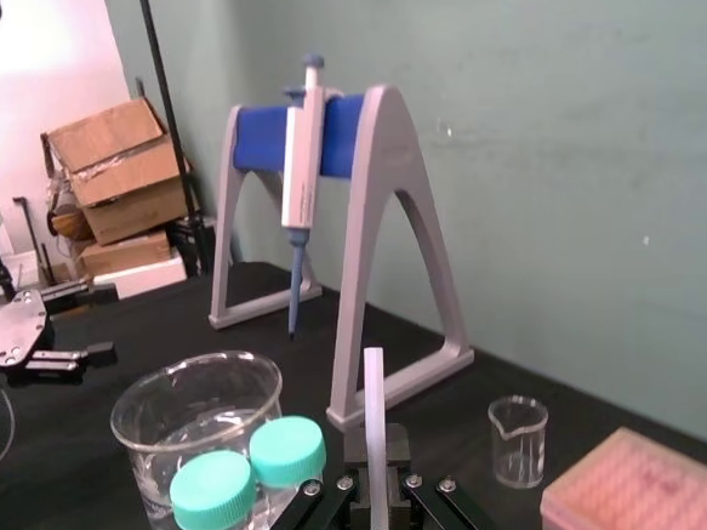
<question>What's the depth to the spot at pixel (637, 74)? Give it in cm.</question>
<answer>55.4</answer>
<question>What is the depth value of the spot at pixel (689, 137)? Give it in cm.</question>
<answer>53.1</answer>
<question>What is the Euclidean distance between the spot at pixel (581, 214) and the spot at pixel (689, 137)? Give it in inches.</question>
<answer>6.2</answer>
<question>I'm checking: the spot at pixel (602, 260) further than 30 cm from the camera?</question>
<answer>Yep.</answer>
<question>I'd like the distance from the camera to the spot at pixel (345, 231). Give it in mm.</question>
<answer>1143</answer>
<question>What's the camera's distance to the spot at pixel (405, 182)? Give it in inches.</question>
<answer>15.4</answer>
